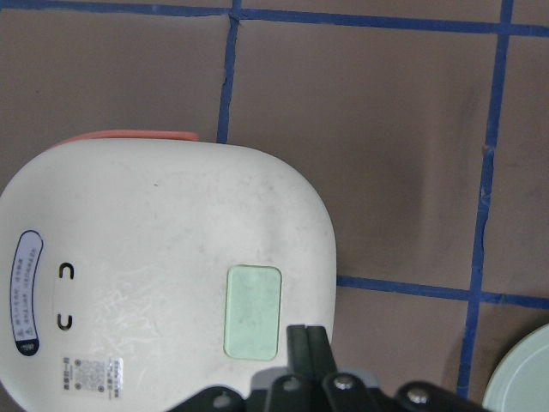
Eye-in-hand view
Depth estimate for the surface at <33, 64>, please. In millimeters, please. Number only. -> 393
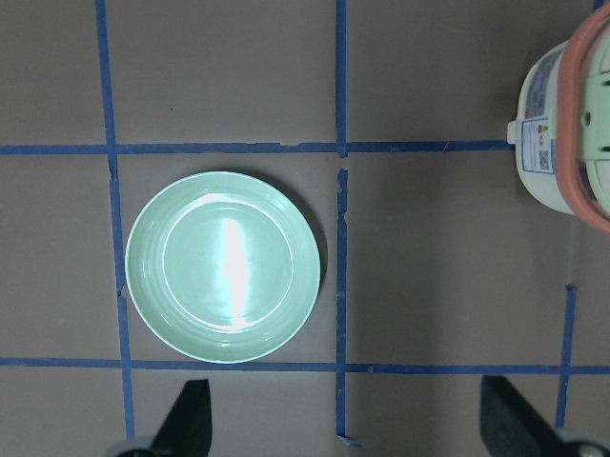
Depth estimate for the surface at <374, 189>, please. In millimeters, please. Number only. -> 461
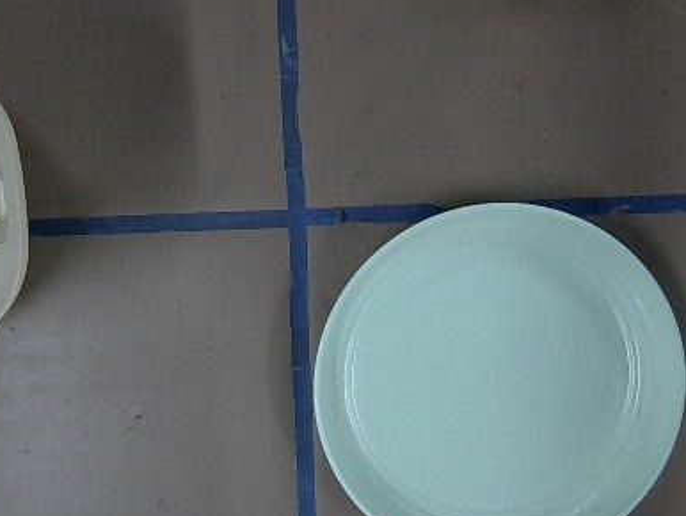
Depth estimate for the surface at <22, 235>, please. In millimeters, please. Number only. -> 423
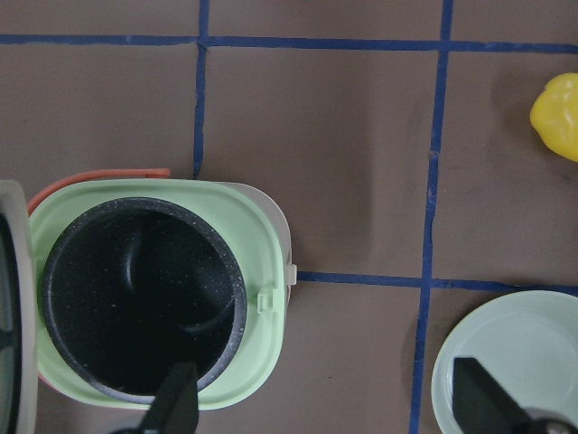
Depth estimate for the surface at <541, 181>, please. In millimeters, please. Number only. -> 420
